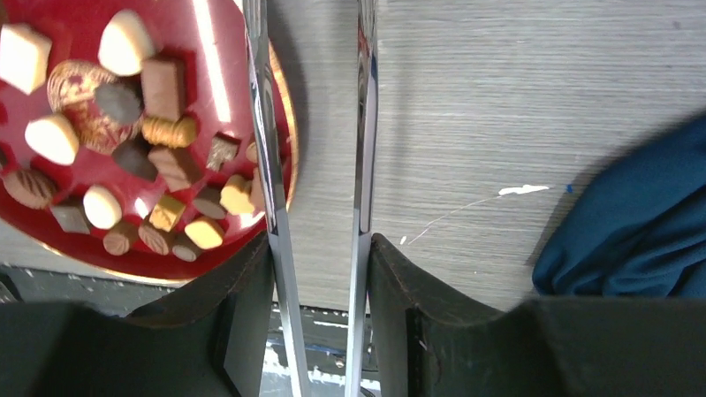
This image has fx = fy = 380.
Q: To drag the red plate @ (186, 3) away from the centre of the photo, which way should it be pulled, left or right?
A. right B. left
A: B
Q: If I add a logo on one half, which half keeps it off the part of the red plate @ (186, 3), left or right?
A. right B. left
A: A
